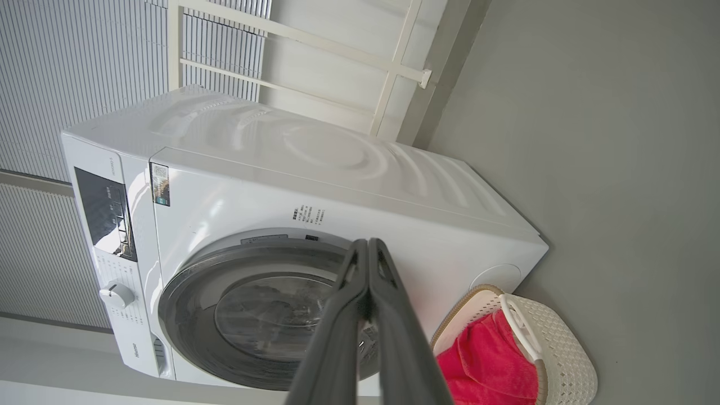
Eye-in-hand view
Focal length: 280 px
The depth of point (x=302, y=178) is 17.7 in.
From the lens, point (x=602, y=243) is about 17.4 in away.
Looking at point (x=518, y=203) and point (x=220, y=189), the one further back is point (x=518, y=203).
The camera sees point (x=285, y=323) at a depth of 23.5 in.
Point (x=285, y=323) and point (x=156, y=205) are 13.3 in apart.
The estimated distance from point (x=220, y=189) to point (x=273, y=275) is 6.4 in.
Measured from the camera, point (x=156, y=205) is 16.1 in away.
